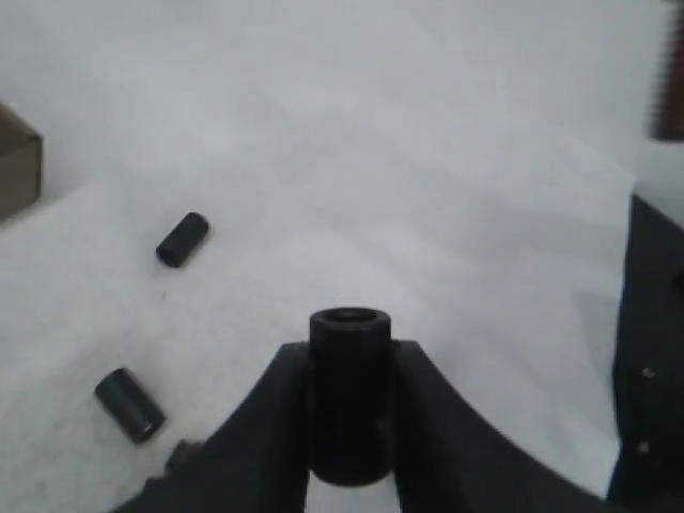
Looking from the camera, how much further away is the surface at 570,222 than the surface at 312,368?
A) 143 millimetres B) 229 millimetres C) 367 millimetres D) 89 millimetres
C)

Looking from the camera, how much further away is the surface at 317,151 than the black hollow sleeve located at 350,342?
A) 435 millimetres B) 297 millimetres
B)

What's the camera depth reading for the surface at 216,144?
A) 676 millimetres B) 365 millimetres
B)

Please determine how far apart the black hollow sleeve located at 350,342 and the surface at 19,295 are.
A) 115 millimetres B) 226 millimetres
B)

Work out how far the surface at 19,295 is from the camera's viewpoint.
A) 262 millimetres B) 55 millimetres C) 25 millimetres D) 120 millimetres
A)

